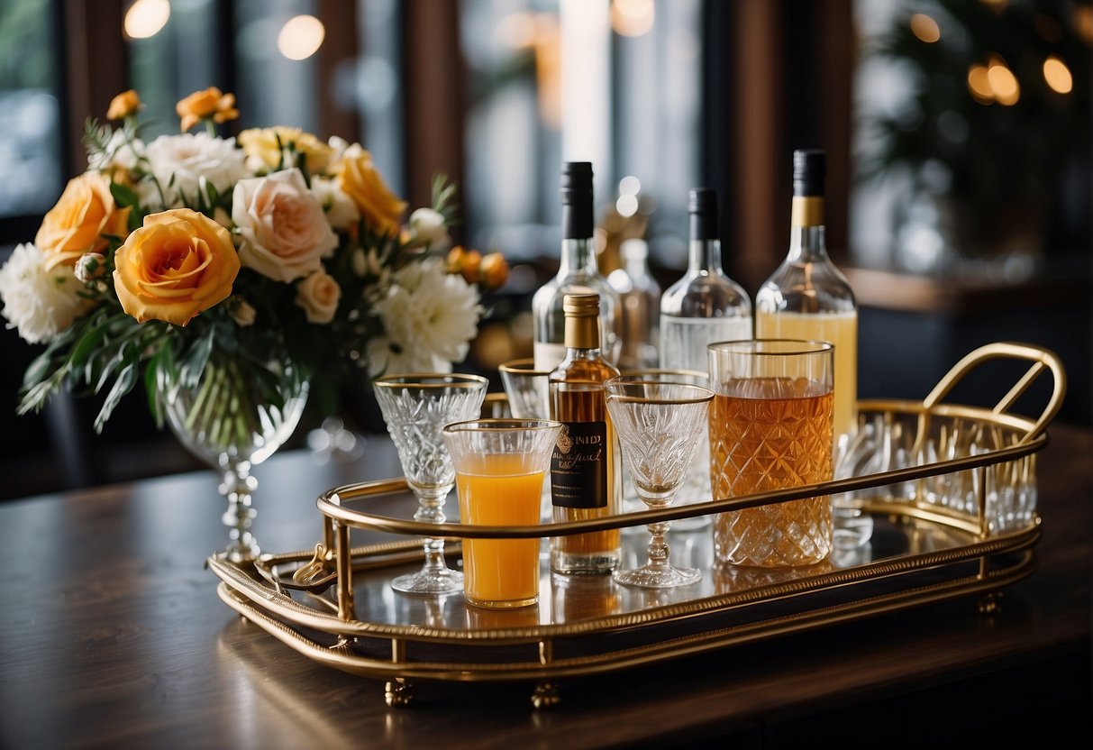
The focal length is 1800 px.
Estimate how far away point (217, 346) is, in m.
1.27
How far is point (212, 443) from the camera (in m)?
1.33
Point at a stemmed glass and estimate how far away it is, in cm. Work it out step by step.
Location: (427, 456)
Opposite edges: (427, 373), (430, 591)
Size in the image = √((430 - 427)² + (591 - 373)²) = 218 px
Real size ≈ 14.3 cm
Distance from the camera = focal length · real size / size in the image = 1800 · 14.3 / 218 = 118.1 cm
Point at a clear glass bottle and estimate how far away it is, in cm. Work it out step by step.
Location: (817, 319)
Opposite edges: (795, 152), (853, 543)
Size in the image = √((853 - 795)² + (543 - 152)²) = 395 px
Real size ≈ 28.4 cm
Distance from the camera = focal length · real size / size in the image = 1800 · 28.4 / 395 = 129.4 cm
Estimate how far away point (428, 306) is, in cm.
132.8
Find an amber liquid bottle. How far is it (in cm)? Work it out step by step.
Location: (585, 444)
Opposite edges: (580, 291), (587, 573)
Size in the image = √((587 - 580)² + (573 - 291)²) = 282 px
Real size ≈ 18.1 cm
Distance from the camera = focal length · real size / size in the image = 1800 · 18.1 / 282 = 115.5 cm
